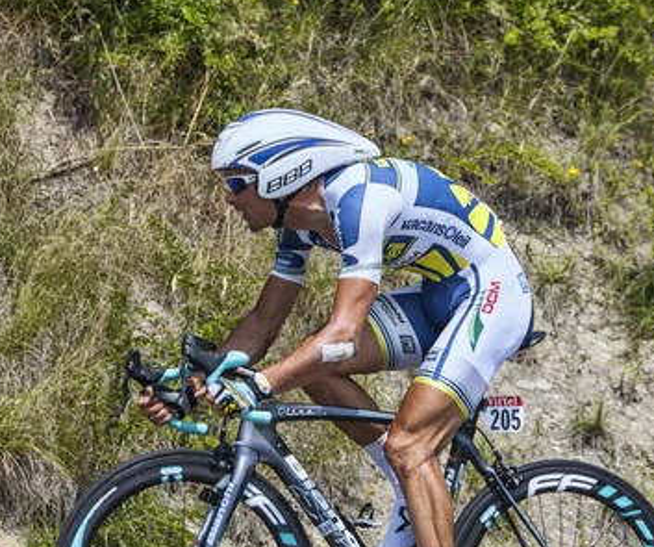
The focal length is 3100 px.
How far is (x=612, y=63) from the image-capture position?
19.2 meters

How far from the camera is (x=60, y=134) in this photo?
17172 mm

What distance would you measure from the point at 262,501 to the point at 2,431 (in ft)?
12.4

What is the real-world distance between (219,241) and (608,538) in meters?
5.42

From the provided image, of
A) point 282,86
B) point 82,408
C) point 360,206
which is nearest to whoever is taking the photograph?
point 360,206

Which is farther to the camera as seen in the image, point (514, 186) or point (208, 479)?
point (514, 186)

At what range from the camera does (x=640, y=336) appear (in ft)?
56.6

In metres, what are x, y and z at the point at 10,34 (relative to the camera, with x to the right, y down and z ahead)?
(-1.76, -1.33, 17.28)

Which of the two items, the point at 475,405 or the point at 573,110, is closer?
the point at 475,405

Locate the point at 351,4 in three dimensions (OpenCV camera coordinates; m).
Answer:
(0.14, -1.61, 18.60)

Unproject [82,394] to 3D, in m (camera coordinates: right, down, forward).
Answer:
(-1.17, 0.58, 14.82)

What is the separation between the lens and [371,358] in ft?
37.4

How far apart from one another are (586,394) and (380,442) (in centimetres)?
531

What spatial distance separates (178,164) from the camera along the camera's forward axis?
17.1m

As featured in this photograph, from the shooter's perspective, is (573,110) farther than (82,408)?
Yes

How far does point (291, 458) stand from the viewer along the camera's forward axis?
11121 millimetres

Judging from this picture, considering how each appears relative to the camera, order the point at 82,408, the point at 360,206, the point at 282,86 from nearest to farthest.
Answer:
the point at 360,206, the point at 82,408, the point at 282,86

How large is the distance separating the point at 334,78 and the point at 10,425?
4606mm

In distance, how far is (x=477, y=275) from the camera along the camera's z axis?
11.3m

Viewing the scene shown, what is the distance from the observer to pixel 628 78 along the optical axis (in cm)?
1927

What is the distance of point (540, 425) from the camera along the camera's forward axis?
53.3 ft

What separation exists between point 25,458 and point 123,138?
321 cm

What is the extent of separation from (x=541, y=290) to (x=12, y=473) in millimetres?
4255
